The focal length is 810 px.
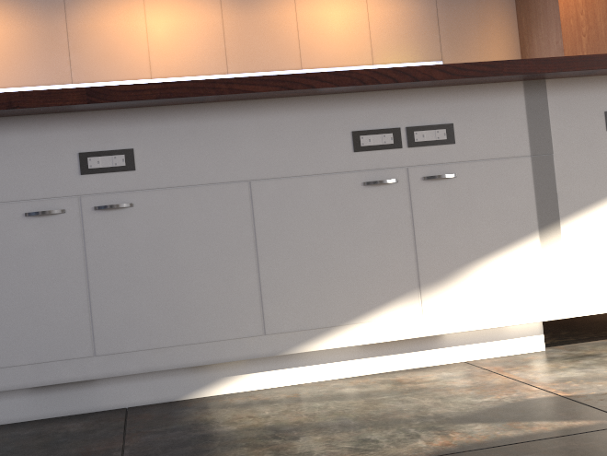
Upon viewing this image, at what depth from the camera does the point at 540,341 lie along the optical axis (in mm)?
2779

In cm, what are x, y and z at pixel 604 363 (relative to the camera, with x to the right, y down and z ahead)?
(90, 40, 246)

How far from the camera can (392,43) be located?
543 centimetres

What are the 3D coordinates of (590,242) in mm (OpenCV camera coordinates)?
(970, 49, 2762)

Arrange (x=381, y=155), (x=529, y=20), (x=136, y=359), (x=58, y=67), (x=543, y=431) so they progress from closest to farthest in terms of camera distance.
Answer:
1. (x=543, y=431)
2. (x=136, y=359)
3. (x=381, y=155)
4. (x=58, y=67)
5. (x=529, y=20)

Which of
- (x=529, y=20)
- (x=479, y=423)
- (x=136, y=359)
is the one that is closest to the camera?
(x=479, y=423)

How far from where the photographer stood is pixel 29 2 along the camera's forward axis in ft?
16.3

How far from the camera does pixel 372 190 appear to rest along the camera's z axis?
2.61m

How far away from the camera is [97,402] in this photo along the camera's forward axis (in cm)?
249

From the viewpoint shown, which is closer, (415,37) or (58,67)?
(58,67)

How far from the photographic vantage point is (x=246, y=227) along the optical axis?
99.8 inches

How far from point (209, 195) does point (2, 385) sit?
0.83 metres

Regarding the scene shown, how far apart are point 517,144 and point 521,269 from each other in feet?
1.36

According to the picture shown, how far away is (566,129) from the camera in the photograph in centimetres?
276

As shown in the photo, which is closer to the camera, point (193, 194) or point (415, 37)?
point (193, 194)

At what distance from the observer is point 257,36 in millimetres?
5254

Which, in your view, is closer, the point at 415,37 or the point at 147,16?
the point at 147,16

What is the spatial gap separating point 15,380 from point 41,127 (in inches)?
29.5

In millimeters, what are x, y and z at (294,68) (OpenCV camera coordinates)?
(-58, -1038, 5297)

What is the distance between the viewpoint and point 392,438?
6.03 feet

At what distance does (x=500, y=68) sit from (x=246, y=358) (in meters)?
1.21

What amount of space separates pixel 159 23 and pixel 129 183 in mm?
2932

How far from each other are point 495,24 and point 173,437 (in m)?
4.33
